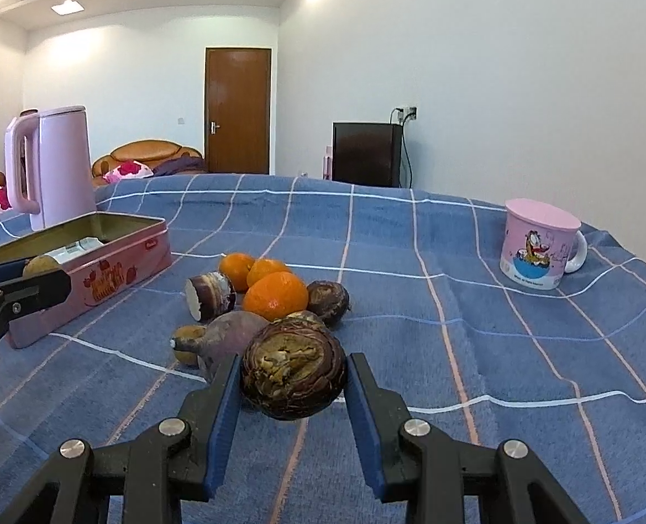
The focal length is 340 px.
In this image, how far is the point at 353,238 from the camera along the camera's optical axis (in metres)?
0.44

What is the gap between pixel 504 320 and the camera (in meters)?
0.27

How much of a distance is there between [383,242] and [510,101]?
1.08 metres

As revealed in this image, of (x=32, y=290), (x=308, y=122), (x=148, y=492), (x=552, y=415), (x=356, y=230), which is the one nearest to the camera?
(x=148, y=492)

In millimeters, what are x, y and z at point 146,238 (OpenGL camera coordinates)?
(-170, 24, -297)

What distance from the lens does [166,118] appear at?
147.78 inches

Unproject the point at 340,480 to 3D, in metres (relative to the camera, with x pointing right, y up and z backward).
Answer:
(0.010, -0.095, -0.127)

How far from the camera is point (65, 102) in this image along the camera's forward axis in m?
3.10

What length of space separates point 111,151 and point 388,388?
15.080ft

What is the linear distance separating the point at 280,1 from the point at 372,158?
3.47 metres

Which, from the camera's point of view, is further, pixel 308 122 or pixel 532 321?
pixel 308 122

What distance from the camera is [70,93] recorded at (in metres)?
3.08

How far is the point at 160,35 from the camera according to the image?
3.32m

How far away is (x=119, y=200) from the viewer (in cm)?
54.1

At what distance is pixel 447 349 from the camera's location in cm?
22.2

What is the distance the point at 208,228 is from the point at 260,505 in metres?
0.40

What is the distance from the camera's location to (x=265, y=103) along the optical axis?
4.21 metres

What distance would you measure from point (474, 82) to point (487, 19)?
311mm

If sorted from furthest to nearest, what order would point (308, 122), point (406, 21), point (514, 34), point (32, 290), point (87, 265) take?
point (308, 122) → point (406, 21) → point (514, 34) → point (87, 265) → point (32, 290)

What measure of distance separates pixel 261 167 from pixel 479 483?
472.6cm

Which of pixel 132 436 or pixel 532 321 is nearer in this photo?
pixel 132 436

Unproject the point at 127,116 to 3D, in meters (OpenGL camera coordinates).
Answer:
(-2.435, 1.897, -3.530)

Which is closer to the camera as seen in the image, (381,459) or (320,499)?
(381,459)
